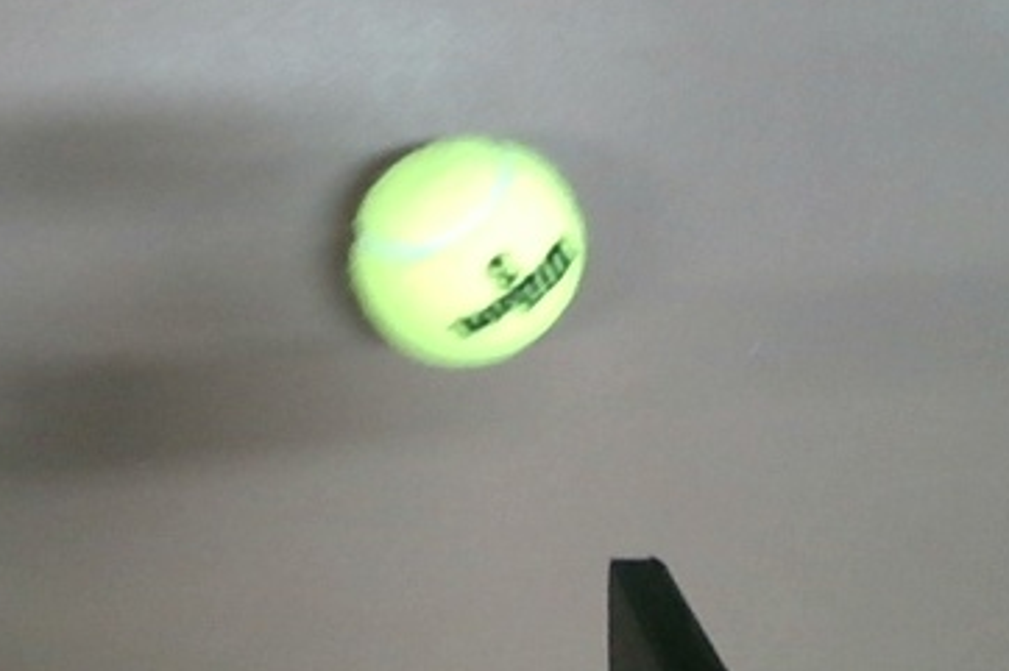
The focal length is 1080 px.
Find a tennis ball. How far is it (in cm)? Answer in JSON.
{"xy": [472, 229], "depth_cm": 30.5}
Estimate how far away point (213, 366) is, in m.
0.353
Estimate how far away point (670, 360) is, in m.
0.373
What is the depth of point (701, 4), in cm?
36.5
